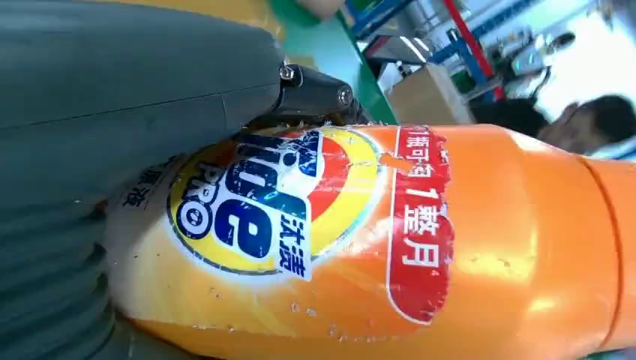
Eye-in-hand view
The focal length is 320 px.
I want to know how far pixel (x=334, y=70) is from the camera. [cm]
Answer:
63.8 cm
